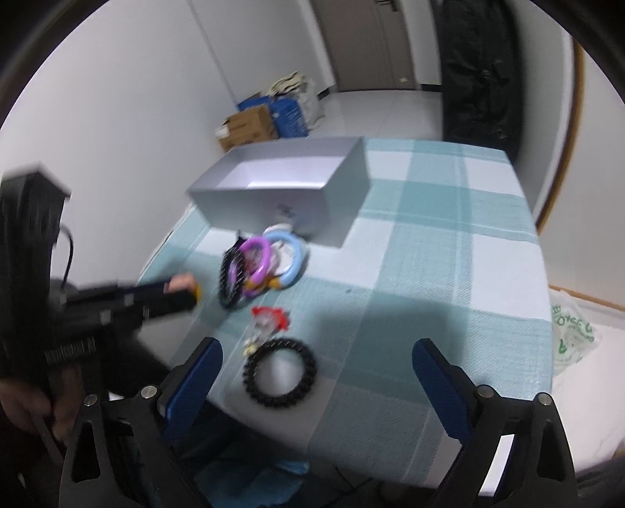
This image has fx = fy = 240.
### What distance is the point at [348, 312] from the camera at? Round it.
About 17 cm.

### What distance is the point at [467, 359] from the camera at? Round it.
About 12 cm.

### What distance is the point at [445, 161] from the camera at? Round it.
About 25 cm.

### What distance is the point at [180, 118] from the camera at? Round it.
About 84 cm.

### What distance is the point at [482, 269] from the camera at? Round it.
About 16 cm.

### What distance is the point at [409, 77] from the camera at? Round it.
About 161 cm.

